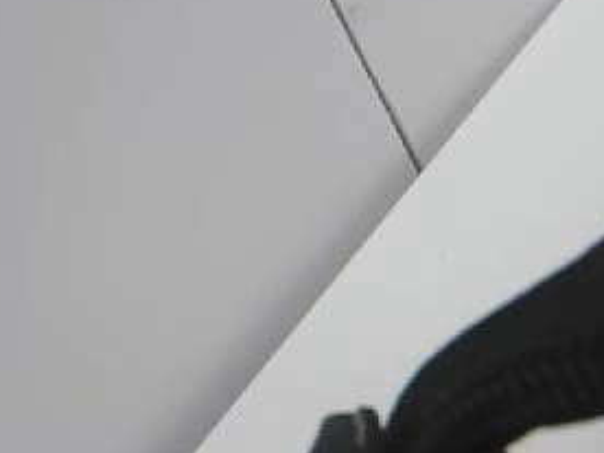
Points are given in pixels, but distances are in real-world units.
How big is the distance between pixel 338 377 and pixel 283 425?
0.033m

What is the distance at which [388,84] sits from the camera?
0.614 m

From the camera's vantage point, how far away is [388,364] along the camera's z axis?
1.614 feet

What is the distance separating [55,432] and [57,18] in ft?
0.592

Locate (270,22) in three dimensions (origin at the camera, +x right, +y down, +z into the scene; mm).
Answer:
(-16, -104, 550)

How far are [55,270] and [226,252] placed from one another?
9.3 centimetres

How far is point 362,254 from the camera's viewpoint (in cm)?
57.9

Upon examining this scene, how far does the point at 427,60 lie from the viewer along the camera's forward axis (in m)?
0.635

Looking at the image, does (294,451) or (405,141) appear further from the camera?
(405,141)

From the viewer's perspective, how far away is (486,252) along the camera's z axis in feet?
1.719

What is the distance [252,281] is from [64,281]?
0.352 feet

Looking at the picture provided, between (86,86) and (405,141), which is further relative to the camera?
(405,141)

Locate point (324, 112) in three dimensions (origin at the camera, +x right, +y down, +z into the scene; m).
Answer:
(0.012, -0.062, 0.581)

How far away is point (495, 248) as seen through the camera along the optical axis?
524 millimetres

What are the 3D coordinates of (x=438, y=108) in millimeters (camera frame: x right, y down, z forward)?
(83, -71, 644)

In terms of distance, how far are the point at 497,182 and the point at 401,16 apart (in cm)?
11.8

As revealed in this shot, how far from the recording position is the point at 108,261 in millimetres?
498

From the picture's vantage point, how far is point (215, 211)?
537 millimetres

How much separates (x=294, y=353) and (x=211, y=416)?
0.053 metres

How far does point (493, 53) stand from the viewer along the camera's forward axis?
2.212 ft
